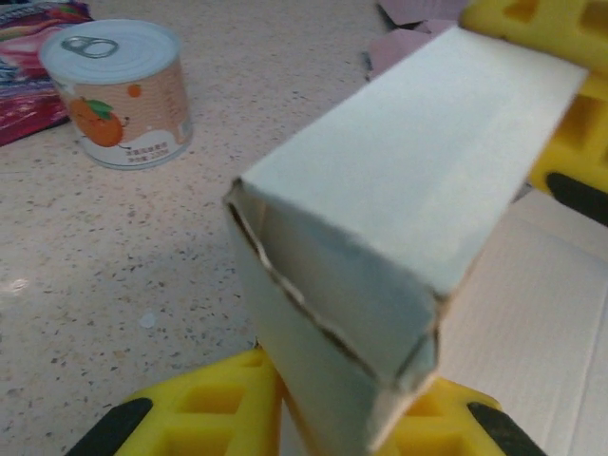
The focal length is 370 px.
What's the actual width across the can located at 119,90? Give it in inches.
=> Around 2.7 inches across.
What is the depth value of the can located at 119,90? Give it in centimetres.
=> Close to 19.8 centimetres.
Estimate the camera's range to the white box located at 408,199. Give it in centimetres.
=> It's roughly 4.2 centimetres from the lens.
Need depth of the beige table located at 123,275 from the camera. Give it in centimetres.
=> Around 18.8 centimetres.
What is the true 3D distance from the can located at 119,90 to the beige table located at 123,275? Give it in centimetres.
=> 10.0 centimetres
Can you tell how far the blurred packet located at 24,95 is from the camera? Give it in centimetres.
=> The depth is 24.4 centimetres.
